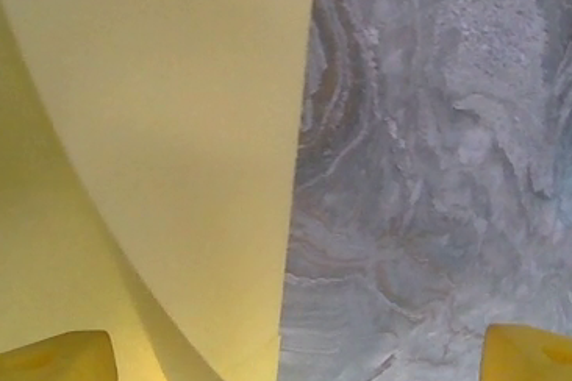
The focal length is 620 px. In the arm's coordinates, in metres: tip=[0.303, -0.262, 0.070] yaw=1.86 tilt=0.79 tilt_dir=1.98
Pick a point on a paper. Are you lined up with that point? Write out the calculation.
Paper: pixel (60, 177)
Where the gripper would land if lowered straight down: (114, 234)
Error right in the image ≈ -0.010 m
Error up in the image ≈ 0.015 m
Image right, in the arm's axes = (cos(yaw), sin(yaw)) = (cos(1.86), sin(1.86)) = (-0.285, 0.958)
Image up, in the arm's axes = (-sin(yaw), cos(yaw)) = (-0.958, -0.285)
Move = error right · image right + error up · image up = -0.010 · (-0.285, 0.958) + 0.015 · (-0.958, -0.285) = (-0.012, -0.014) m
Target = tip + move = (0.303, -0.262) + (-0.012, -0.014) = (0.291, -0.276) m
Distance to move = √((-0.012)² + (-0.014)²) = 0.018 m
Lined up (within 0.02 m)? 0.018 < 0.02, so yes
